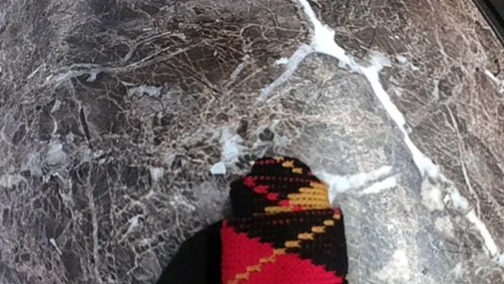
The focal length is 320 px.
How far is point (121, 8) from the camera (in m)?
0.14
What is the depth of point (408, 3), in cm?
15.5
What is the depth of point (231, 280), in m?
0.09
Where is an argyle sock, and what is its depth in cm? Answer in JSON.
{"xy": [284, 239], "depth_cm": 8.3}
